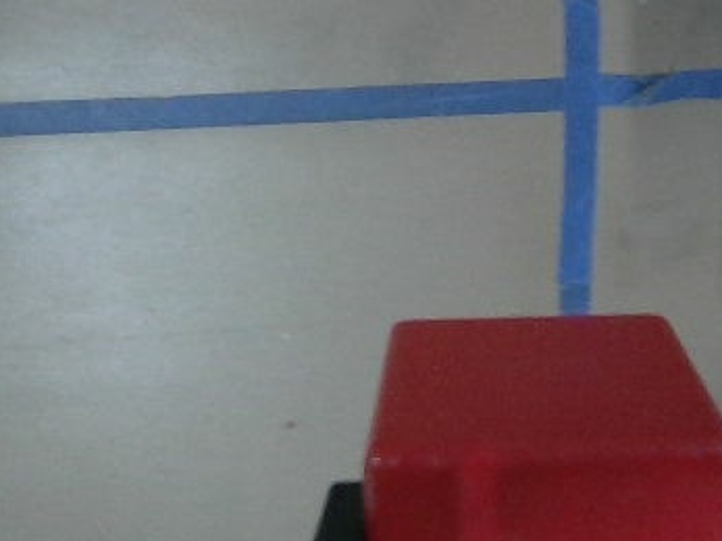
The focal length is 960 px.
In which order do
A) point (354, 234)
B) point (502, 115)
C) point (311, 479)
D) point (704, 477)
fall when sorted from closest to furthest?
point (704, 477) → point (502, 115) → point (354, 234) → point (311, 479)

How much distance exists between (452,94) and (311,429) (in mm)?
125

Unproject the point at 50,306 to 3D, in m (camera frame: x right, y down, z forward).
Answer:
(-0.095, 0.011, 0.312)

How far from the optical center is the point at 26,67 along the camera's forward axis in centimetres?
27.5

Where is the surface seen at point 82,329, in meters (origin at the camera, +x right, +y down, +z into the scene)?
(-0.086, 0.018, 0.315)

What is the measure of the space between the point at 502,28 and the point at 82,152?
0.126 metres

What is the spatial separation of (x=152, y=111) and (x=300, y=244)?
5.8cm

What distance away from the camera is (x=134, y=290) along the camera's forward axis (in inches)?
12.07

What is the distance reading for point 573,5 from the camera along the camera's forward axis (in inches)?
9.96

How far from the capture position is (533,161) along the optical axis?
0.276 metres

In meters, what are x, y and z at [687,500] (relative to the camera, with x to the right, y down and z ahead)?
(0.042, 0.030, 0.123)

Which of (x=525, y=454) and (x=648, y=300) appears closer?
(x=525, y=454)

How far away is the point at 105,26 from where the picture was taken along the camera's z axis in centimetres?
26.7

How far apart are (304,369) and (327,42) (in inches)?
4.25

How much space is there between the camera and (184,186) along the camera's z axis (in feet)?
0.946

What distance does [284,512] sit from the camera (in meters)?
0.345

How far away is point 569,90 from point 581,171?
1.00 inches

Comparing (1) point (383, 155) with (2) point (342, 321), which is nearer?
(1) point (383, 155)

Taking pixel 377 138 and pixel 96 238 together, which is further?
pixel 96 238

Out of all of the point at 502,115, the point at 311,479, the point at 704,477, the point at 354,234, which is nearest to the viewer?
the point at 704,477

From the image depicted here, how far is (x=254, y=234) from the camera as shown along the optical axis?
0.294m

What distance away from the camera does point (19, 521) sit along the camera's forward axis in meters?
0.354

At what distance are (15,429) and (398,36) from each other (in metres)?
0.183
